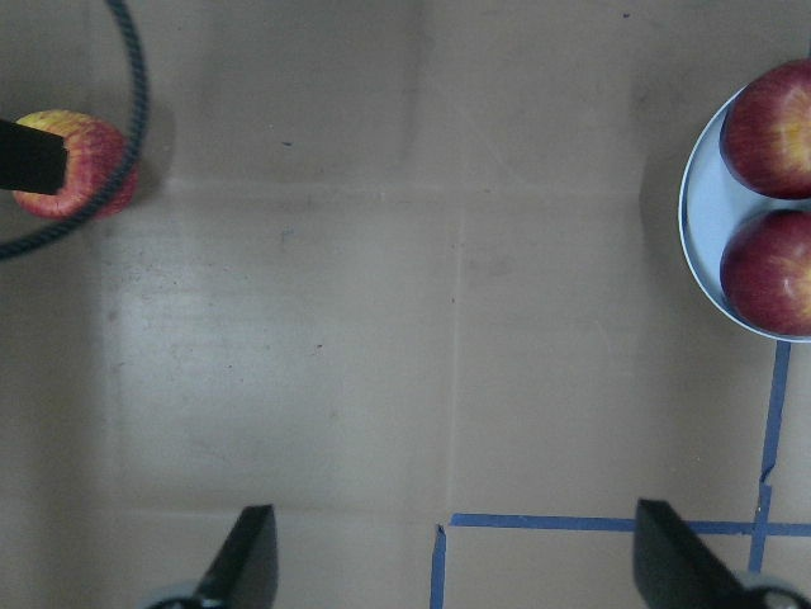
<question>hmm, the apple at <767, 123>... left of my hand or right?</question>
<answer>right</answer>
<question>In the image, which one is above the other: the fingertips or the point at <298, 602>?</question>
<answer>the fingertips</answer>
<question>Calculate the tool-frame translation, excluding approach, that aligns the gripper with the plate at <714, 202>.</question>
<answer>right: 19.1 centimetres / up: 10.5 centimetres</answer>
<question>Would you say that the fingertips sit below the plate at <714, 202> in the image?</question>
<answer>yes</answer>
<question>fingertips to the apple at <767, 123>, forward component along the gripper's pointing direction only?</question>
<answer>about 17.9 centimetres</answer>
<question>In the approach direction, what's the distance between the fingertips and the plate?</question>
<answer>about 23.9 centimetres</answer>
